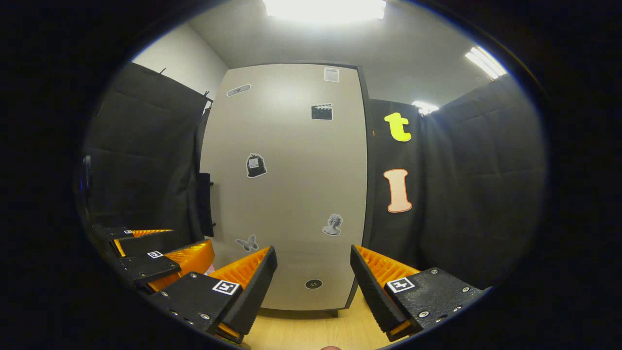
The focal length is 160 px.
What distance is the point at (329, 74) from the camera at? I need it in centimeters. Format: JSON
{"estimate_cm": 31}
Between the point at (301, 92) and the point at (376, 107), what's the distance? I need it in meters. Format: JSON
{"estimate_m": 1.02}
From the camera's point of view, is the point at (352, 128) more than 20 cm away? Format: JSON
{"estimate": true}
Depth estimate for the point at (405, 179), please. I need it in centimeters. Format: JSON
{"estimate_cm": 87}
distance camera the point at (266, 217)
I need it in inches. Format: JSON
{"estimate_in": 11}
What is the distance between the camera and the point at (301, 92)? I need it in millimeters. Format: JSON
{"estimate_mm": 301}
